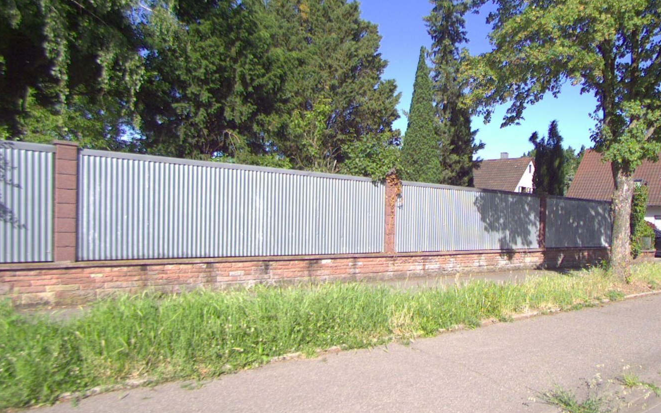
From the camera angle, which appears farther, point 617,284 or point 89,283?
point 617,284

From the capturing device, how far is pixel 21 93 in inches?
438

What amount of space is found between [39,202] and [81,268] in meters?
1.03

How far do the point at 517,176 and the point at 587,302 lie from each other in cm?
3705

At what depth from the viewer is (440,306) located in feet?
22.0

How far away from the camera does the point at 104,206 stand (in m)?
7.76

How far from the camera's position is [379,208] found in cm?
1104

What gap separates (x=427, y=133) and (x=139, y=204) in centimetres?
719

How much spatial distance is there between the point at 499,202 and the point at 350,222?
5.10 metres

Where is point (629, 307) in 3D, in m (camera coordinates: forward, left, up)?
(7.99, -5.15, -1.66)

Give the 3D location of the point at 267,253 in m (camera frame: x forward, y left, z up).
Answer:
(9.26, 1.14, -0.84)

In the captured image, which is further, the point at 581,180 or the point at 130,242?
the point at 581,180

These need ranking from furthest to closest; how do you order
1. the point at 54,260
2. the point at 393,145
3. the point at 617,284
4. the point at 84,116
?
the point at 84,116
the point at 393,145
the point at 617,284
the point at 54,260

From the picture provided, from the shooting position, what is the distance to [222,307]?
5325mm

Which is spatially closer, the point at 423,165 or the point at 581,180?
the point at 423,165

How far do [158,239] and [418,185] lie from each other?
5.85 meters

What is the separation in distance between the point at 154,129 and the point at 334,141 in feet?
50.5

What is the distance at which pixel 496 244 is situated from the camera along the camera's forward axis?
13119 millimetres

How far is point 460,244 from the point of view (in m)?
12.3

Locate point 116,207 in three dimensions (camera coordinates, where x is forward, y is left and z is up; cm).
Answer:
(781, 318, -2)

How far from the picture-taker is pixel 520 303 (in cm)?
776

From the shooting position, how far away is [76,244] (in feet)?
24.8

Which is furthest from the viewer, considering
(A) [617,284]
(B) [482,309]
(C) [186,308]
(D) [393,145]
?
(D) [393,145]
